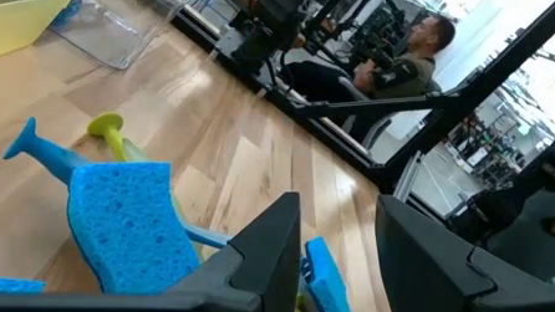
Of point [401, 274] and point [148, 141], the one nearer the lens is point [401, 274].
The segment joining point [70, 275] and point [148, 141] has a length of 162 mm.
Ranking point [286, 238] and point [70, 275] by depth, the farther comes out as point [70, 275].
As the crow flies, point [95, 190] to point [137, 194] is 26 mm.
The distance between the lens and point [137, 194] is 268 mm.
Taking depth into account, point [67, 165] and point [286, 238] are 224 mm apart.
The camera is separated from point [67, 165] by 260 mm.
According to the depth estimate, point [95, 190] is 250 mm from the camera.
